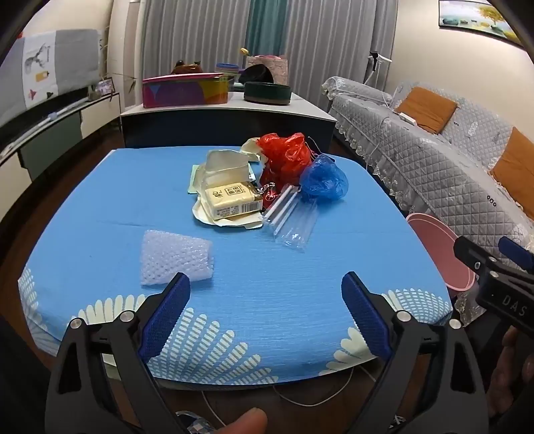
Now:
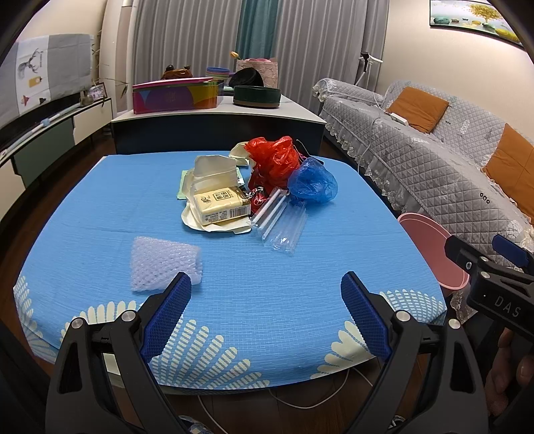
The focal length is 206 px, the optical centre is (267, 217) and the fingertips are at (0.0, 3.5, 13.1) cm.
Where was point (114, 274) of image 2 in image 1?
[124, 268]
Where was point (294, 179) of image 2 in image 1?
[306, 176]
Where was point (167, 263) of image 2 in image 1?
[178, 257]
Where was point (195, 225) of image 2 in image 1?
[206, 219]
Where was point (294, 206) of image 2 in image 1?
[305, 202]
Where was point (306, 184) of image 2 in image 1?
[318, 181]
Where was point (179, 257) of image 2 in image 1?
[191, 251]
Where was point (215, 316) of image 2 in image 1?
[226, 312]
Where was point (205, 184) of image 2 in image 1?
[216, 179]
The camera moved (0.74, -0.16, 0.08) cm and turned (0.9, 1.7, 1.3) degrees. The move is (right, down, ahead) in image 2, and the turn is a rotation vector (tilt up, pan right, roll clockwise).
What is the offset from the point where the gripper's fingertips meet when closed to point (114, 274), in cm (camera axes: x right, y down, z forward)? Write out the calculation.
Same point in image 1: (124, 268)
Lens distortion: too large to triangulate
Estimated depth ~ 19.5 cm
Right of the camera ~ -18.9 cm
Down from the camera ~ 7.1 cm
From the fingertips = (right, down, depth) - fingertips = (-18.9, 7.1, 19.5) - (0.0, 3.5, 13.1) = (-18.9, 3.6, 6.4) cm
Is that point where the fingertips would close? no
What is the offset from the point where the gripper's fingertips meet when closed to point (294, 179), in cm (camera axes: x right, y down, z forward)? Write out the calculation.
Same point in image 1: (306, 176)
Lens distortion: small
Corrected for the turn = (306, 176) rotated by (-0.9, -1.7, -1.3) degrees = (299, 179)
Parallax in x = 299 - 294 = 5 px, too small to triangulate
Estimated depth ~ 29.7 cm
Right of the camera ~ 4.0 cm
Down from the camera ~ -5.6 cm
From the fingertips = (right, down, depth) - fingertips = (4.0, -5.6, 29.7) - (0.0, 3.5, 13.1) = (4.0, -9.1, 16.6) cm
Is that point where the fingertips would close? no
